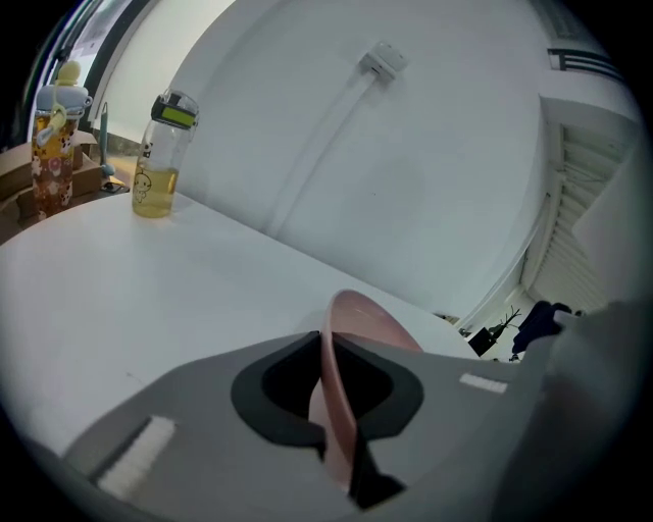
Is point (230, 195) or point (431, 238) the nearer one?
point (230, 195)
Is point (412, 126) or point (218, 141) the nearer one?
point (218, 141)
Is point (455, 342) or point (307, 342) the nearer one?
point (307, 342)
Tell me how far into the scene point (257, 283) sits, measured from the camera.
20.3 centimetres
